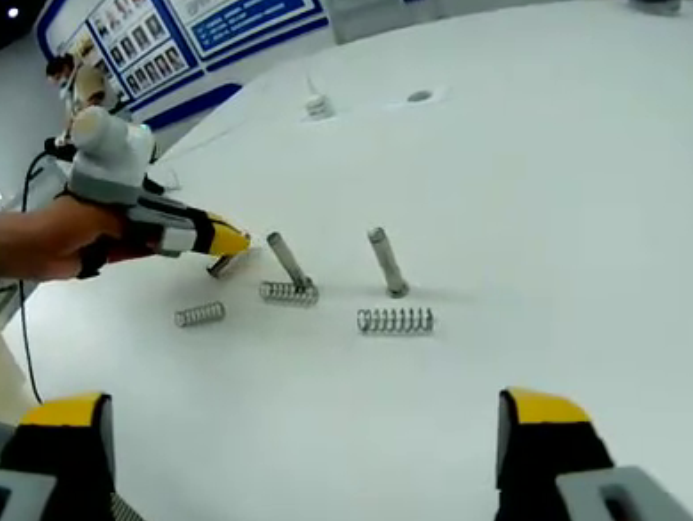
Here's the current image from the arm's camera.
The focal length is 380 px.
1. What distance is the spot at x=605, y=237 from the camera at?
Roughly 9.0 in
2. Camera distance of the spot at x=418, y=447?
Roughly 7.4 in
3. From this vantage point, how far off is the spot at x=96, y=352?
Roughly 13.8 in
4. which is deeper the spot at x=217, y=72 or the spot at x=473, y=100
The spot at x=217, y=72
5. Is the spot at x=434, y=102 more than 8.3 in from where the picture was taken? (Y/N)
Y
